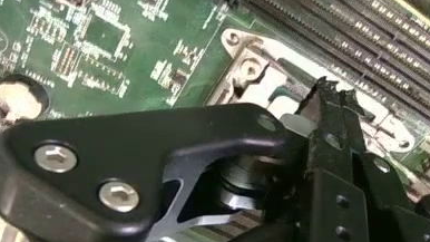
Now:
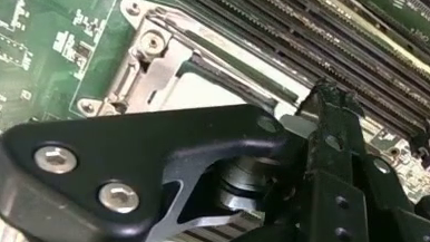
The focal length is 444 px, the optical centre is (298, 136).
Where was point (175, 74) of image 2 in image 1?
[268, 98]
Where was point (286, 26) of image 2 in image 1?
[374, 52]
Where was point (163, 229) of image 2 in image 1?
on the gripper
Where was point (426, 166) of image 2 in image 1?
out of view
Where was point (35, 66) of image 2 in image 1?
[130, 93]
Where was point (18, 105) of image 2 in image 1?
hidden
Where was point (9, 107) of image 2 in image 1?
hidden
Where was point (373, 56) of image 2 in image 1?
out of view
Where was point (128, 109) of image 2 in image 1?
hidden
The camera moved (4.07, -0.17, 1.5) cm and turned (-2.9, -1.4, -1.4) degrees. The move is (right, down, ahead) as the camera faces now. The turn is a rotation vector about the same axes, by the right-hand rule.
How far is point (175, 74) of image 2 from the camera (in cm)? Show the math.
In image 1: (268, 98)
Lens distortion: small
Corrected for the turn = (268, 98) rotated by (2.9, 1.4, 1.4) degrees = (280, 75)
Parallax in x = 280 - 175 = 105 px
Pixels from centre = 280 - 298 = -18 px
Depth = (focal length * move right - pixels from centre * move ahead) / parallax = (444 * 4.07 - (-18) * 1.5) / 105 = (1807.08 - (-27)) / 105 = 1834.08 / 105 = 17.5 cm
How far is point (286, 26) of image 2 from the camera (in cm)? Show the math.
In image 1: (374, 52)
Lens distortion: small
Corrected for the turn = (374, 52) rotated by (2.9, 1.4, 1.4) degrees = (388, 30)
Parallax in x = 388 - 286 = 102 px
Pixels from centre = 388 - 298 = 90 px
Depth = (focal length * move right - pixels from centre * move ahead) / parallax = (444 * 4.07 - 90 * 1.5) / 102 = (1807.08 - 135) / 102 = 1672.08 / 102 = 16.4 cm
